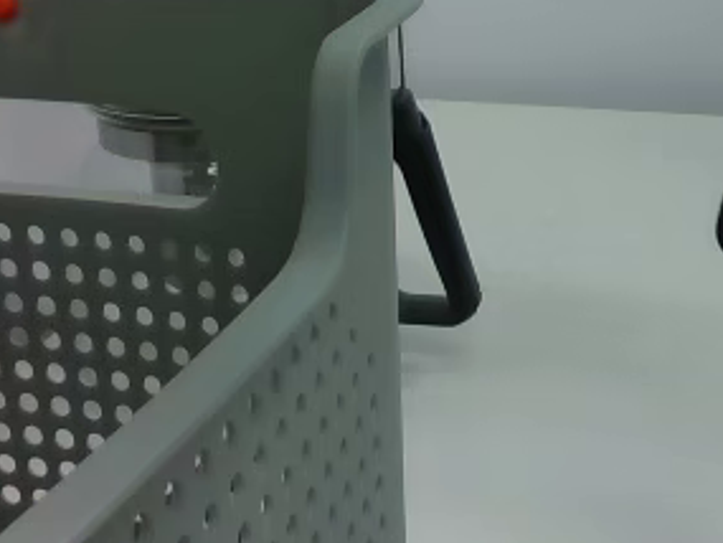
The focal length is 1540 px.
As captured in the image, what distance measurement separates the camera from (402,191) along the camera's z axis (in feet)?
2.511

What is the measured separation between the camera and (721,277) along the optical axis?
65.3 cm

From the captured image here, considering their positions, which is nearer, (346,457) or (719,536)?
(346,457)

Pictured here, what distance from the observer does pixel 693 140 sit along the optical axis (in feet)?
2.706

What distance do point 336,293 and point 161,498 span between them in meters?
0.077

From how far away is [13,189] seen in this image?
421mm

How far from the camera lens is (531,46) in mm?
927

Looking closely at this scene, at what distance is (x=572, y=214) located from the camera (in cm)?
73.7

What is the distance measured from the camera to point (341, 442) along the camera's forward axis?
315mm

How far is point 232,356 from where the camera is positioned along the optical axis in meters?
0.250

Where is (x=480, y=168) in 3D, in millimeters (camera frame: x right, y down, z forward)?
(62, -54, 806)

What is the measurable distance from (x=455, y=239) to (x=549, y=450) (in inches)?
3.57

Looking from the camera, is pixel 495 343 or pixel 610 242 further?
pixel 610 242

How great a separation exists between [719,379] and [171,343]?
239mm

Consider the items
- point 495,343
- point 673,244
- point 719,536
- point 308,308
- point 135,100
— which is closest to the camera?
point 308,308

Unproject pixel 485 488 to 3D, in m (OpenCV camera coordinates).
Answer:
(0.041, 0.072, 0.507)

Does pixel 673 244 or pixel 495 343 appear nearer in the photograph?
pixel 495 343

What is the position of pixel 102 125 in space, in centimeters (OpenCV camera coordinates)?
(-9.2, -5.2, 55.8)

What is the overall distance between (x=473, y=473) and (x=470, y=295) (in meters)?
0.087

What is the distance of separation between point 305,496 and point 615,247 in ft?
1.375

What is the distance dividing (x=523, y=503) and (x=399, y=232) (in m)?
0.247

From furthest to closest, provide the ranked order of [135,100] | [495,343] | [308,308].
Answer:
[495,343] → [135,100] → [308,308]

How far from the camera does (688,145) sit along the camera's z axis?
0.817 m
